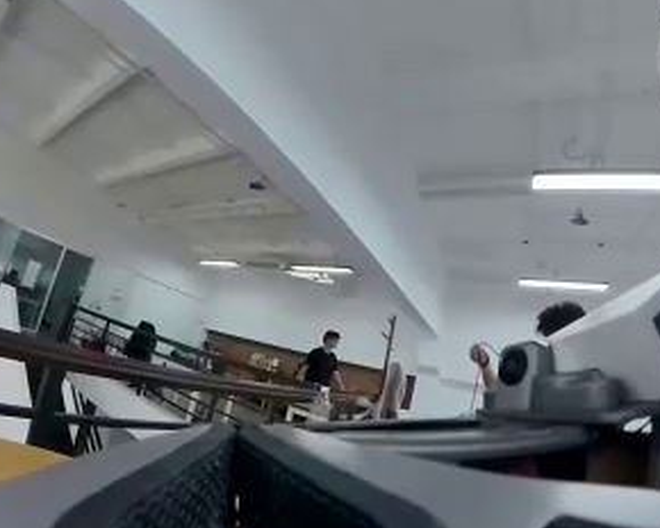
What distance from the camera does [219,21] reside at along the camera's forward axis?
128.4 centimetres

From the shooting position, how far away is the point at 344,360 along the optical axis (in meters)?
5.827

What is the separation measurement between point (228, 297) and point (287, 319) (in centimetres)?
118.6

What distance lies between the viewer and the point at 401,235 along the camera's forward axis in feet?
11.740

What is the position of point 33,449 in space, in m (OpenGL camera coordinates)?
(-0.681, -0.470, -0.563)

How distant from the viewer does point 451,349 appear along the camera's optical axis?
220.94 inches

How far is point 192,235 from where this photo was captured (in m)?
5.868

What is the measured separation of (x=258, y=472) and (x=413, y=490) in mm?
46

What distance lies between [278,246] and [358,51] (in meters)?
3.879

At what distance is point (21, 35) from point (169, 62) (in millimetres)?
2875

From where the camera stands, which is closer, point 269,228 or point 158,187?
point 158,187

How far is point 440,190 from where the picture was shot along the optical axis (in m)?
3.975

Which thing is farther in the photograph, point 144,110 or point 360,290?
point 360,290

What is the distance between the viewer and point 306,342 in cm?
599.0

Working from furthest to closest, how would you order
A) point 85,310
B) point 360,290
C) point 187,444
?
1. point 360,290
2. point 85,310
3. point 187,444

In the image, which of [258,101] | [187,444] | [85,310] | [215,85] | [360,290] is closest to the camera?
[187,444]

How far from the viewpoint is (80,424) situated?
86.5cm

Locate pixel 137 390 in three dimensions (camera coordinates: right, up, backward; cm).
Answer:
(-246.5, -173.2, -390.7)

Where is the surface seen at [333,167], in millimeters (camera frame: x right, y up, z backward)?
(36, 624, -2217)

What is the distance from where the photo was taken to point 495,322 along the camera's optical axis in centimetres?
557.9

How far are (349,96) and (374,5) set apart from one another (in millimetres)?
676

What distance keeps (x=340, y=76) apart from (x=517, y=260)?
419.5 centimetres

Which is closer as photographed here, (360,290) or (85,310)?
(85,310)
